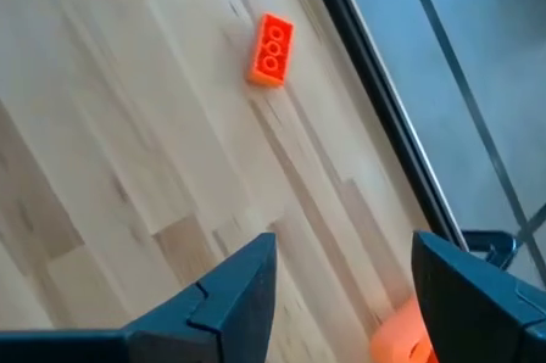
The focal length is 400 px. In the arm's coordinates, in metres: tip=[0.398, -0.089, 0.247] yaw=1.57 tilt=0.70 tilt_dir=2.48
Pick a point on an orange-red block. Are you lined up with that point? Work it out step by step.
Orange-red block: pixel (267, 74)
Spot straight below the gripper: (185, 247)
Error right in the image ≈ 0.065 m
Error up in the image ≈ 0.166 m
Image right, in the arm's axes = (cos(yaw), sin(yaw)) = (cos(1.57), sin(1.57)) = (0.001, 1.000)
Image up, in the arm's axes = (-sin(yaw), cos(yaw)) = (-1.000, 0.001)
Move = error right * image right + error up * image up = 0.065 * (0.001, 1.000) + 0.166 * (-1.000, 0.001) = (-0.166, 0.065) m
New position = tip + move = (0.398, -0.089) + (-0.166, 0.065) = (0.232, -0.024) m
Distance to move = sqrt((-0.166)^2 + 0.065^2) = 0.178 m
Lined up (within 0.02 m)? 0.178 >= 0.02, so no
